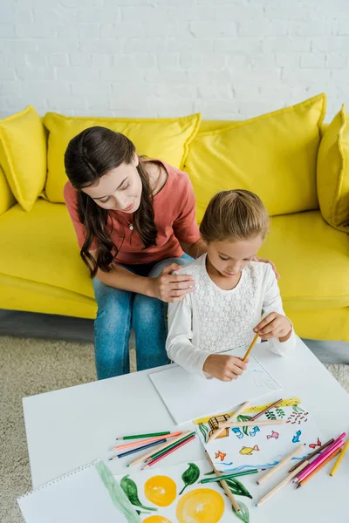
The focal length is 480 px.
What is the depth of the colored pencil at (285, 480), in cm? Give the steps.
Edges: (256, 506), (307, 461)
True span across the view ≈ 11.0 cm
Span in the image = √((307 − 256)² + (506 − 461)²) = 68 px
Distance = focal length × true span ÷ span in the image = 480 × 11.0 ÷ 68 = 77.6 cm
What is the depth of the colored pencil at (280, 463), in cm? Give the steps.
Edges: (257, 483), (303, 445)
True span across the view ≈ 10.0 cm
Span in the image = √((303 − 257)² + (483 − 445)²) = 60 px
Distance = focal length × true span ÷ span in the image = 480 × 10.0 ÷ 60 = 80.0 cm
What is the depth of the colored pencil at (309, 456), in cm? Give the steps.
Edges: (289, 472), (334, 439)
True span across the view ≈ 9.7 cm
Span in the image = √((334 − 289)² + (472 − 439)²) = 56 px
Distance = focal length × true span ÷ span in the image = 480 × 9.7 ÷ 56 = 83.1 cm
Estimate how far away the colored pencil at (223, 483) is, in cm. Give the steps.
Edges: (206, 452), (238, 511)
True span across the view ≈ 10.8 cm
Span in the image = √((238 − 206)² + (511 − 452)²) = 67 px
Distance = focal length × true span ÷ span in the image = 480 × 10.8 ÷ 67 = 77.4 cm
